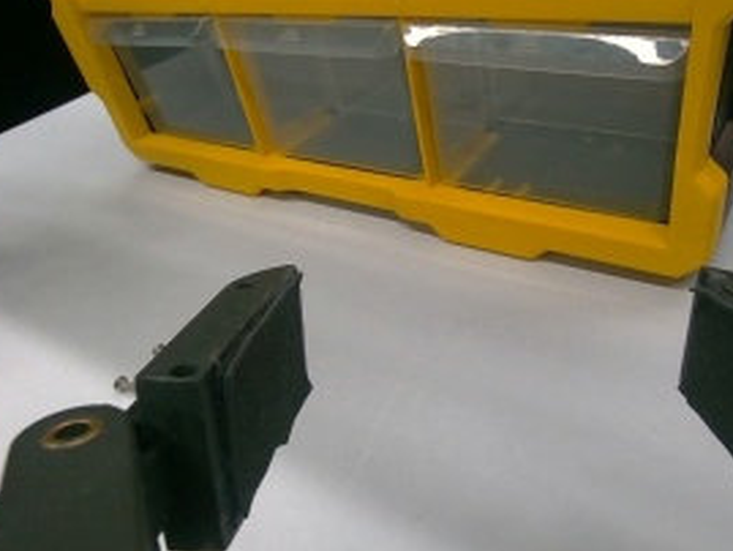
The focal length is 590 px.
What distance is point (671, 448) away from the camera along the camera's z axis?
181 millimetres

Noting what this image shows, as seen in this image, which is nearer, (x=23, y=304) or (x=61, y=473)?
(x=61, y=473)

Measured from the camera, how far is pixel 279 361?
9.4 centimetres

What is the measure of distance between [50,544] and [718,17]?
206mm

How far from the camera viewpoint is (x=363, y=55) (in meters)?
0.27

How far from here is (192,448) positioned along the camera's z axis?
7.3 centimetres

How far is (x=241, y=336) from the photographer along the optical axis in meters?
0.08

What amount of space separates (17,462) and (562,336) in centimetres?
20.3

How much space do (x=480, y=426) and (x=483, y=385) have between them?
19 millimetres

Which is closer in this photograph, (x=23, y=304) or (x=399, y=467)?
(x=399, y=467)

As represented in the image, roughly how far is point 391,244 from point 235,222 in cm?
10.7

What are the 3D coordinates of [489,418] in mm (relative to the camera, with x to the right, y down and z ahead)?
(45, 52, 210)

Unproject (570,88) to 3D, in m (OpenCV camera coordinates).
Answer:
(0.081, -0.074, 0.228)

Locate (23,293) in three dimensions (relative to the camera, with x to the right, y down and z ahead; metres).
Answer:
(-0.186, 0.010, 0.353)

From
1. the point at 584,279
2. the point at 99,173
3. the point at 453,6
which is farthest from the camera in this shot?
the point at 99,173

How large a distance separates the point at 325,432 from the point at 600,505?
0.333 feet

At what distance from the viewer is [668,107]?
20.5 cm

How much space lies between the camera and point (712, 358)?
0.286 ft

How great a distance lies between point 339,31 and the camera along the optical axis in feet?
0.89

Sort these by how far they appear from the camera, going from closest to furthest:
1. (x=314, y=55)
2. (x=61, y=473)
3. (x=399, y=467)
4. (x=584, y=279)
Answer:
(x=61, y=473) < (x=399, y=467) < (x=584, y=279) < (x=314, y=55)

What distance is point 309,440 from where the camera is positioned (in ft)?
0.73

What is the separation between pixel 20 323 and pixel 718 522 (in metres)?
0.33

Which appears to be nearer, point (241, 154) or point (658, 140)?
point (658, 140)
